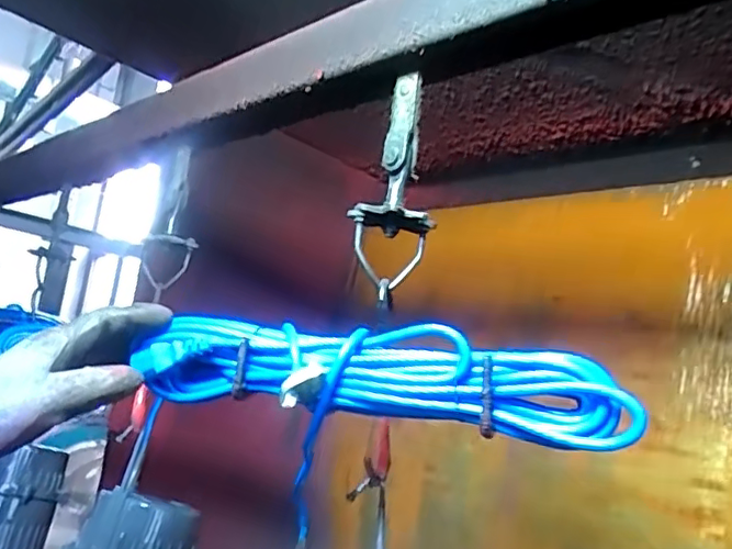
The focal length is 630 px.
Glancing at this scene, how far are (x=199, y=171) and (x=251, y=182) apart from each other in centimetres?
27.1

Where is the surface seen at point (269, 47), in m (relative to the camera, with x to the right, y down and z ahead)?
(-0.107, -0.252, 0.699)

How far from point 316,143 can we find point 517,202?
56.1cm

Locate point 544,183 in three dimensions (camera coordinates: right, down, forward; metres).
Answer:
(0.452, -0.229, 1.589)

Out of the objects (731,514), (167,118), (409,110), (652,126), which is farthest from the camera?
(652,126)

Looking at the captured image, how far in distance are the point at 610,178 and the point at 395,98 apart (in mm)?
1041

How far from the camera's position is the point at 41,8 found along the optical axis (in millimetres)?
1186

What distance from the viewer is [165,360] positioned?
48.5 centimetres

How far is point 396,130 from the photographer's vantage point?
585 mm

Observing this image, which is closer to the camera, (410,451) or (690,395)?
(690,395)

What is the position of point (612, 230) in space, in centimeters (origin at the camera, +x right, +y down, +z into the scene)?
(48.0, -8.6, 122.3)

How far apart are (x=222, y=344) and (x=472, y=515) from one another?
3.210 feet

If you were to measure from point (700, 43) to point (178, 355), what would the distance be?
2.955 feet

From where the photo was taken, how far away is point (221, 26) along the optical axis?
1149mm

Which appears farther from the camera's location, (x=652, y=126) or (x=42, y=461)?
(x=652, y=126)

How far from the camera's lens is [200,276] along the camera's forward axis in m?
1.382

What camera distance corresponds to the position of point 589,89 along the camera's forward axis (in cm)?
113.9

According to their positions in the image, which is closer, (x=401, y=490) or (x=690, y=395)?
(x=690, y=395)

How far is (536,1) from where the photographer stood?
0.483 m

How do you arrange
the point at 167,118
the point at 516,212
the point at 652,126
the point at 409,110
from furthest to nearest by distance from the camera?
the point at 516,212, the point at 652,126, the point at 167,118, the point at 409,110

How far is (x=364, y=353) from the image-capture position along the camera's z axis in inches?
18.43

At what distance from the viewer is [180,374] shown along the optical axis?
50.3 centimetres

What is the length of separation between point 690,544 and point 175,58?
1274 mm
